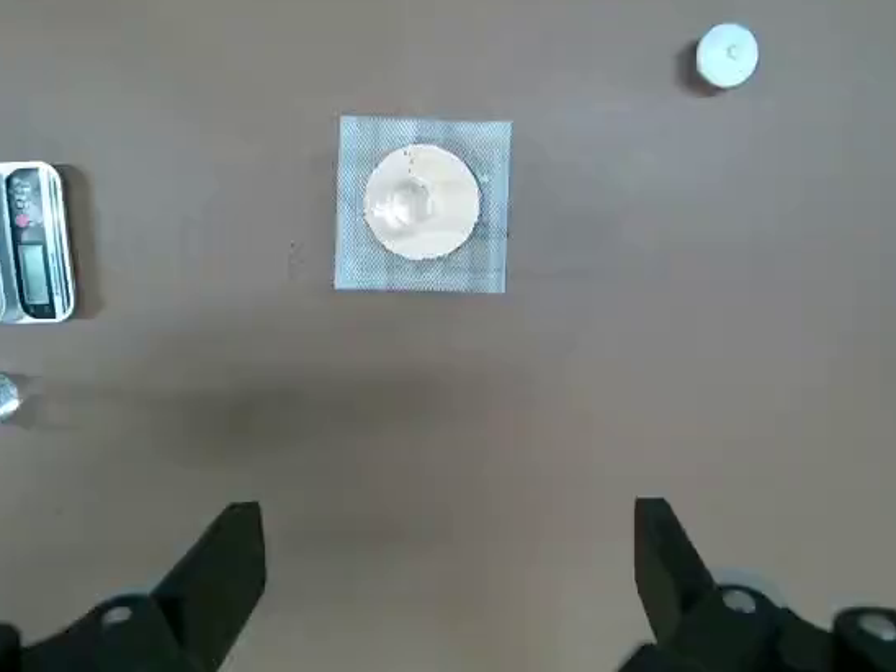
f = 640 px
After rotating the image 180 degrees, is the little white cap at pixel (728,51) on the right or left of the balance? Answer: left
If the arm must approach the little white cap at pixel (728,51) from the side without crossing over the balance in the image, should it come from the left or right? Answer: right
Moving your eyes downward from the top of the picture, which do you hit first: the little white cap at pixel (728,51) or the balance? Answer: the little white cap
